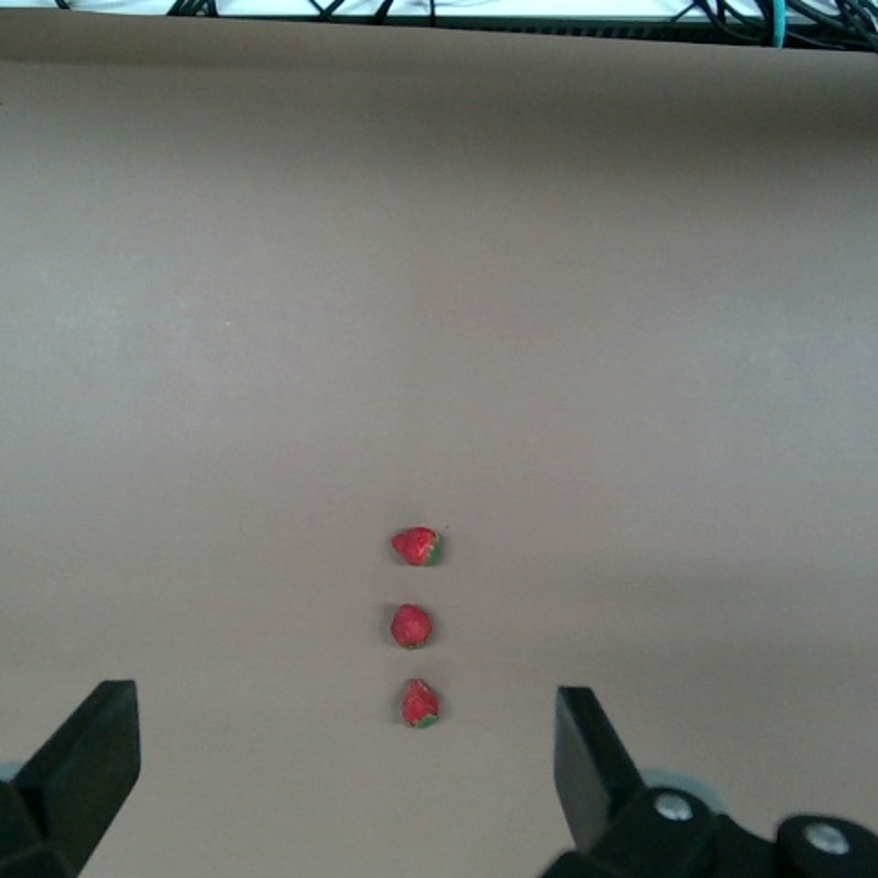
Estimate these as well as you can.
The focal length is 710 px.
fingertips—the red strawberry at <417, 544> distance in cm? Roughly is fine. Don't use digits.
forty centimetres
